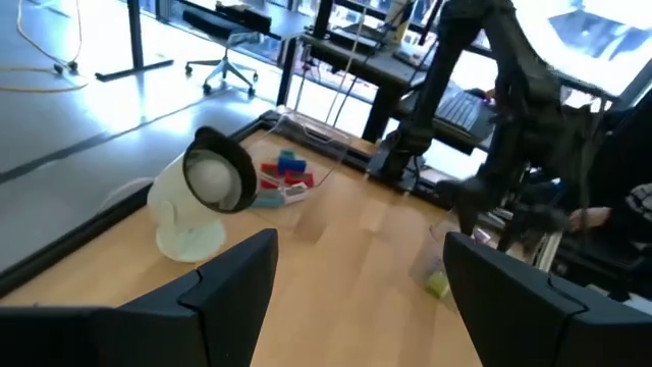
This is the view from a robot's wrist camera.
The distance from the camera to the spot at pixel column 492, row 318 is 0.078 m.
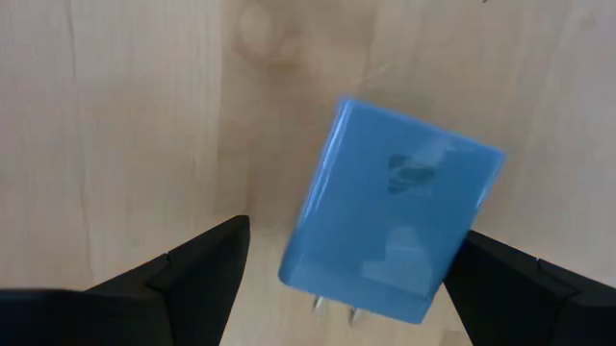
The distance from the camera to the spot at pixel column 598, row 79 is 0.102 m.
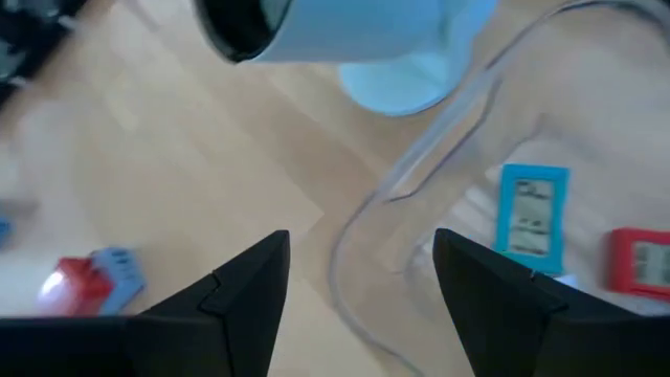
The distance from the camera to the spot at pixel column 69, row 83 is 0.435 m.
